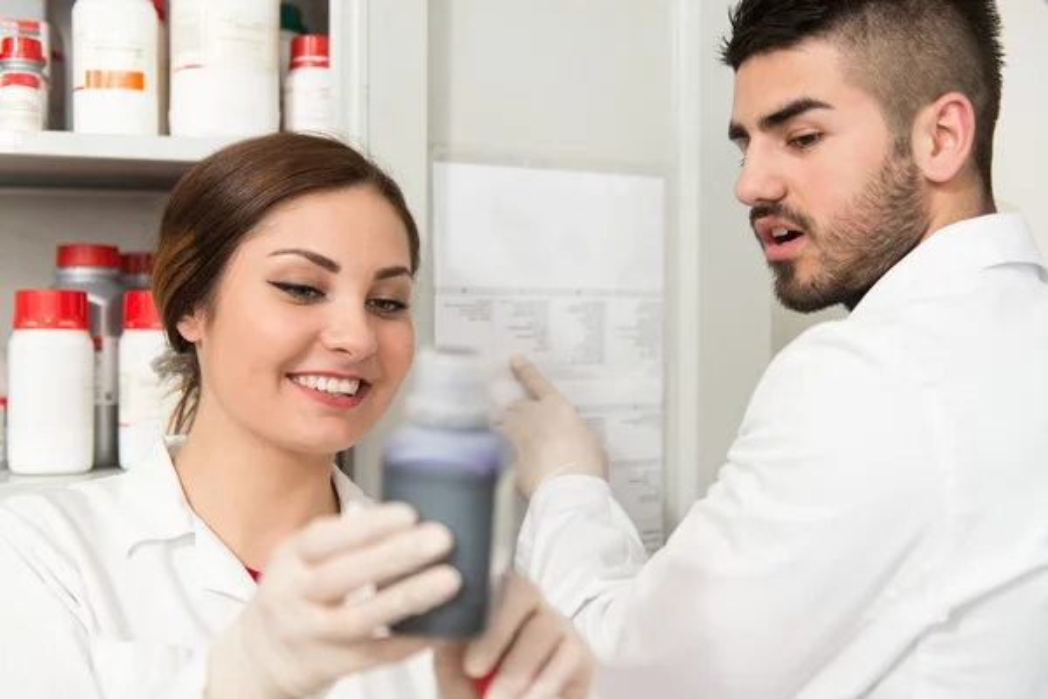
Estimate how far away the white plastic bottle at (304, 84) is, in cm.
132.7
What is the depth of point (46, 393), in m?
1.292
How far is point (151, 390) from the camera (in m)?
1.329
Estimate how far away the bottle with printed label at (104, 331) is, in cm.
137.9
